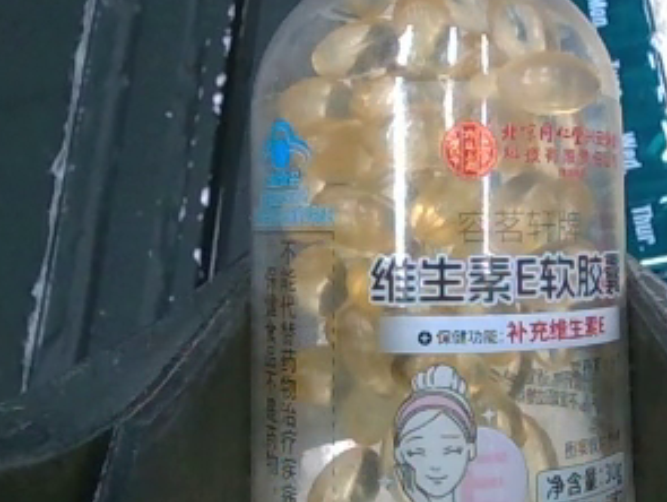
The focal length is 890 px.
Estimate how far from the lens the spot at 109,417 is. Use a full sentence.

The depth of the spot at 109,417 is 0.083 m.

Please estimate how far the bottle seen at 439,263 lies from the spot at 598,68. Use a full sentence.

The actual distance between the bottle seen at 439,263 and the spot at 598,68 is close to 0.035 m.

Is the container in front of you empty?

No, it is full of golden capsules.

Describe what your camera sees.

A clear bottle filled with golden softgel capsules takes up much of the view, with Chinese text and a drawing of a woman's face on its front. Dark, curved shapes are at the lower left and right, in front of a dark green surface with pale streaks. At the upper right is a teal-green area with white lettering.

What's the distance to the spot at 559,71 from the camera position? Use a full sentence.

Looking through the camera, the spot at 559,71 is about 0.104 m away.

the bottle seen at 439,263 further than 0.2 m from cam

No

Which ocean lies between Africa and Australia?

The Indian Ocean lies between Africa and Australia.

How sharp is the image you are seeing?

Slightly soft and grainy

